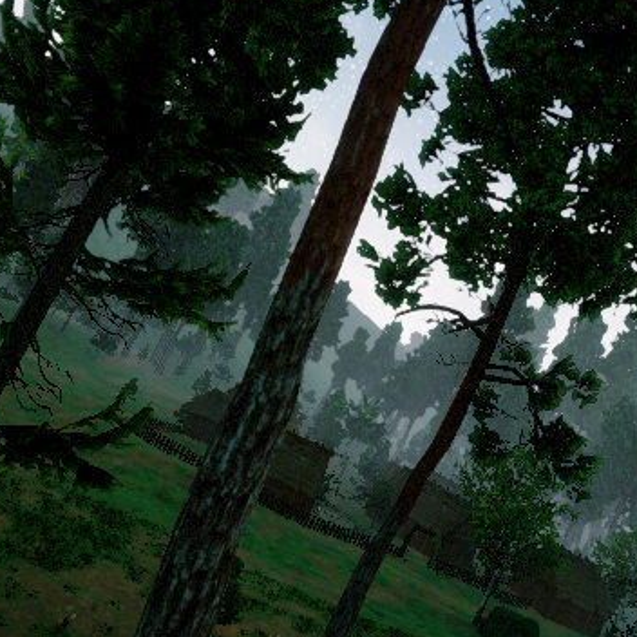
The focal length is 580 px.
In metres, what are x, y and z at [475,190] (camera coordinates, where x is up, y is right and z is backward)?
(4.32, 5.32, -19.57)

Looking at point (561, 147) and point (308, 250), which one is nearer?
point (308, 250)

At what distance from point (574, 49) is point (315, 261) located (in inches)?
579

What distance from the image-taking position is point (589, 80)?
52.4 ft

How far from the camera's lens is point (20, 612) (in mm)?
20188

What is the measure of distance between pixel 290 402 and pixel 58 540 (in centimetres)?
2430

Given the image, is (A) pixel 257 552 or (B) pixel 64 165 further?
(A) pixel 257 552

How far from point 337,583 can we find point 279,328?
39.2m

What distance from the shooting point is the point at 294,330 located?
854 cm

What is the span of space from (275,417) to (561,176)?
35.3ft

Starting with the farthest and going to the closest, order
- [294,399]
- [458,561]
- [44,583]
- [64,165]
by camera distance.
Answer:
[458,561], [44,583], [64,165], [294,399]

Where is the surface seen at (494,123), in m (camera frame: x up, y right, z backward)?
(5.86, 5.33, -17.42)

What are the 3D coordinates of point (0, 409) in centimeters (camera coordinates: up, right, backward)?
(-715, -2486, -4562)

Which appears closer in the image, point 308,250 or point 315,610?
point 308,250

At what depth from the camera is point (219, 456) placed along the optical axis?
26.2 ft

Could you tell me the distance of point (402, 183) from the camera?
18593mm

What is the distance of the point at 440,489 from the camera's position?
76576 mm

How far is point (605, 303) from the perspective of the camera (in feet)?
71.8

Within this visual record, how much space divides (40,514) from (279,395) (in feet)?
87.5

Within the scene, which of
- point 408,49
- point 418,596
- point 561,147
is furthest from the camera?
point 418,596

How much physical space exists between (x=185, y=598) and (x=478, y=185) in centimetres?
1565

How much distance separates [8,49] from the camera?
16355 millimetres

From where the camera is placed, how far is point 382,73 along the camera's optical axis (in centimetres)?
972
